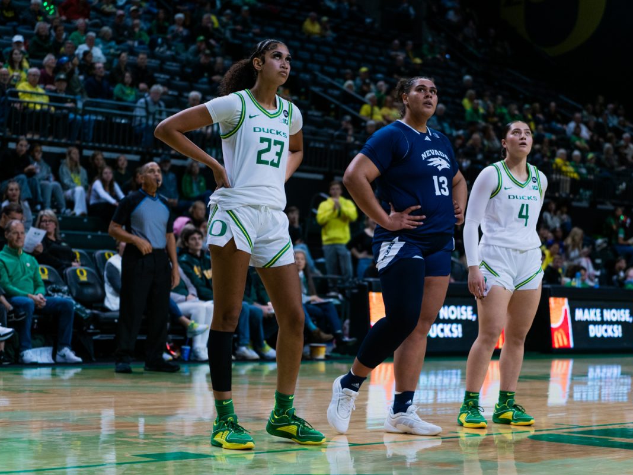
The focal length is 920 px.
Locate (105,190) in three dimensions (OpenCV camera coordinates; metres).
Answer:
(-2.93, -0.66, 12.79)

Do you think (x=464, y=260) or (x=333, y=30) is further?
(x=333, y=30)

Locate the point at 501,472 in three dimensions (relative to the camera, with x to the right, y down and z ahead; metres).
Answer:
(0.80, 1.02, 3.96)

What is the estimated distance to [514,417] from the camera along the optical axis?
18.3 ft

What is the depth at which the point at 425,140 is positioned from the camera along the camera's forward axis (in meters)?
5.14

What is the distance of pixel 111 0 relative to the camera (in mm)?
17913

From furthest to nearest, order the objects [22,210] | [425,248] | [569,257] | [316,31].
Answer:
[316,31], [569,257], [22,210], [425,248]

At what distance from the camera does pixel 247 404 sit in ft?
21.1

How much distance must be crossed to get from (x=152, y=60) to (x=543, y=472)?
1402cm

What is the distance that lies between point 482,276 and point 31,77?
9.68 meters

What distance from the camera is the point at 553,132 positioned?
24.1 metres

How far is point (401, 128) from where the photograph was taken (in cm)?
513

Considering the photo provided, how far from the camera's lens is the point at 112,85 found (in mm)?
14964

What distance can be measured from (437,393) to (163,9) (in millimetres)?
13541

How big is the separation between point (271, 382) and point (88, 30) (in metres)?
10.3

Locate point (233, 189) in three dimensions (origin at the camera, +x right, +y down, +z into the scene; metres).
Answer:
(-0.41, -0.24, 4.51)

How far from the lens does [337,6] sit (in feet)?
82.1

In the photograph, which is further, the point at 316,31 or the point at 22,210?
the point at 316,31

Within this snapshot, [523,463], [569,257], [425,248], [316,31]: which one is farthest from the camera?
[316,31]

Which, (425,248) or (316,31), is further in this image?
(316,31)

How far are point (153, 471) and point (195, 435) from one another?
1.10m

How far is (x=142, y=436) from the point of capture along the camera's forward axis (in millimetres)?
4793

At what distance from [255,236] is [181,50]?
45.6 ft
